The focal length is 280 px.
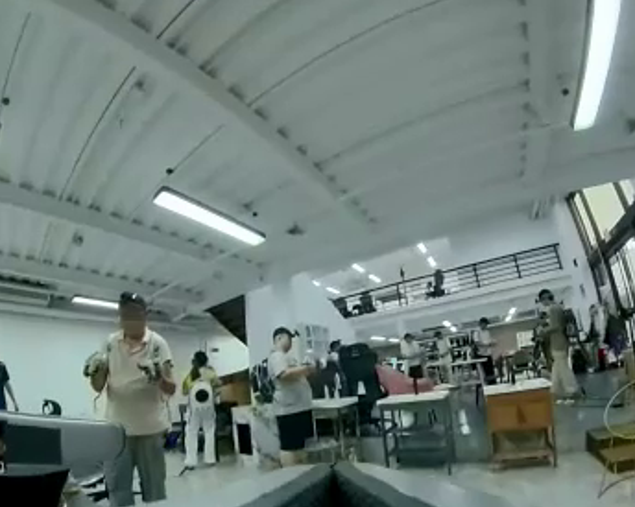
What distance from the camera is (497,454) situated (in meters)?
1.752

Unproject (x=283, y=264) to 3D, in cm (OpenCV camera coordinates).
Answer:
(-49.2, 15.2, 401.7)

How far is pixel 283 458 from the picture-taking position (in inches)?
88.05

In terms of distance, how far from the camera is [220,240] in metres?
3.383

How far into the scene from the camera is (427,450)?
2164 millimetres

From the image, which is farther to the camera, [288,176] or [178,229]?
[178,229]

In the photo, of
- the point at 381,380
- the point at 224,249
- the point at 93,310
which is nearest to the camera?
the point at 381,380

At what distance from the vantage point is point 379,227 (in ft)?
11.120

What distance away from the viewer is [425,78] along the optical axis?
1718 mm

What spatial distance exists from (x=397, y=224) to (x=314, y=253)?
1173 mm

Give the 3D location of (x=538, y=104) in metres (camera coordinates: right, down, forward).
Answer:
(1.649, -1.261, 1.764)

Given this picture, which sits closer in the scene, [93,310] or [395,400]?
[395,400]

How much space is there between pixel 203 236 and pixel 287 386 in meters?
1.989

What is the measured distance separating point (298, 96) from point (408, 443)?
3.235m

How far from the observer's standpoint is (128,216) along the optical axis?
2.645m

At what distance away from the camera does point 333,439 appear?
2759 mm

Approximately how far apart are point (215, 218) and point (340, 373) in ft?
7.363

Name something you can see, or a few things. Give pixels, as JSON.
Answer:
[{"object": "white ribbed ceiling", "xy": [301, 24]}]
